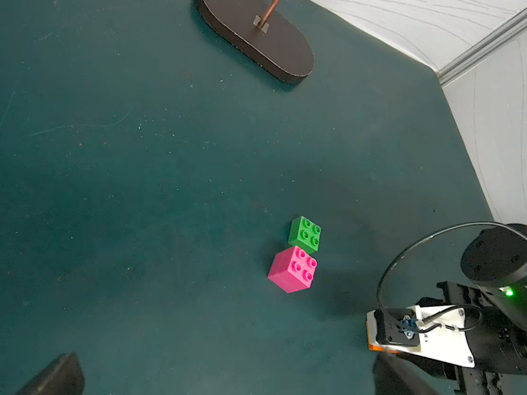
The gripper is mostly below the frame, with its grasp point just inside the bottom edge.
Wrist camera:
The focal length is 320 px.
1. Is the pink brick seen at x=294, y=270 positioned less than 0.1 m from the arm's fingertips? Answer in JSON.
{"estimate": false}
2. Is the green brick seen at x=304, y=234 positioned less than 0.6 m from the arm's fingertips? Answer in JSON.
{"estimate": true}
